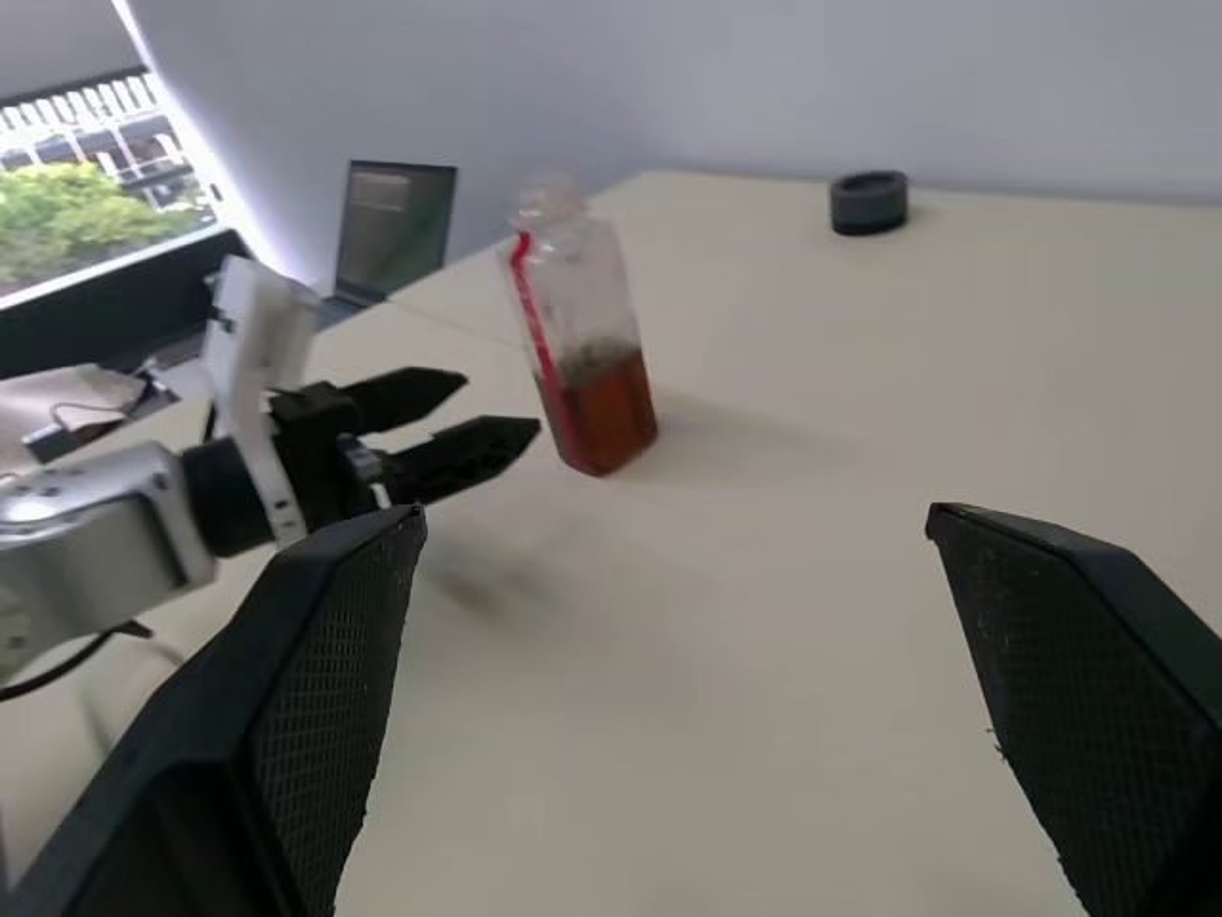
Give the true size of the bottle at <583, 344> along its longest axis. Round it. Tell me briefly. -> 0.15 m end to end.
will need to grip the bottle at <583, 344>, how wide is it
Round it. Tell me briefly. -> About 0.06 m, judging by the image.
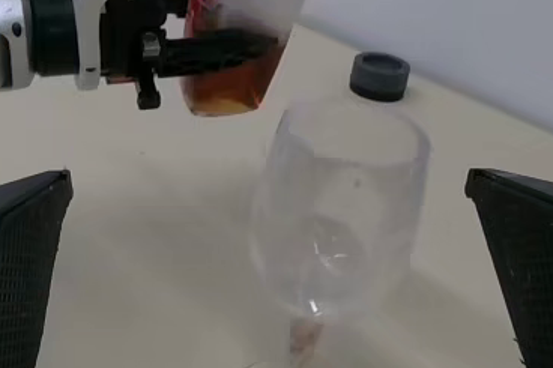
will need to grip the dark round cap at <382, 77>, how wide is it
Round it. Tell me briefly. -> About 0.06 m, judging by the image.
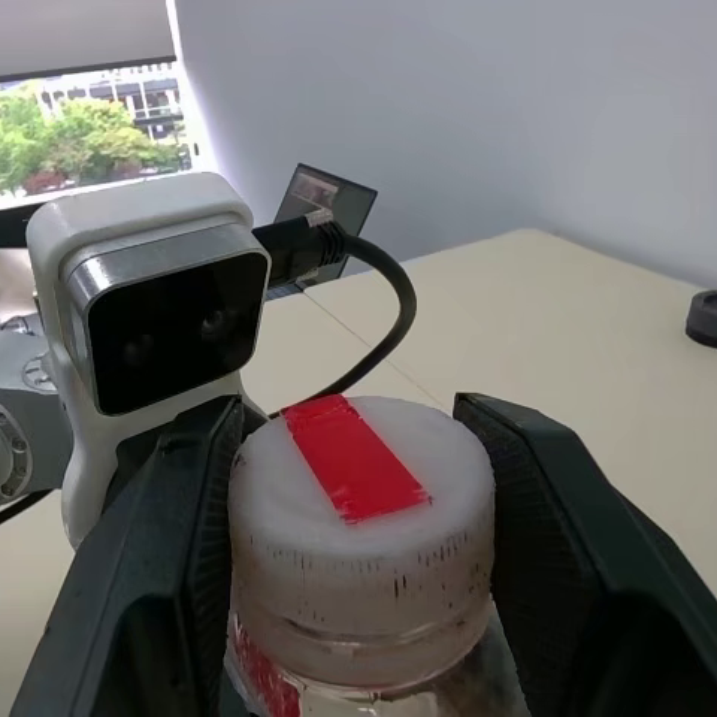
will need to grip the cap at <353, 523>, how wide is it
Round it. Tell me briefly. -> About 0.03 m, judging by the image.
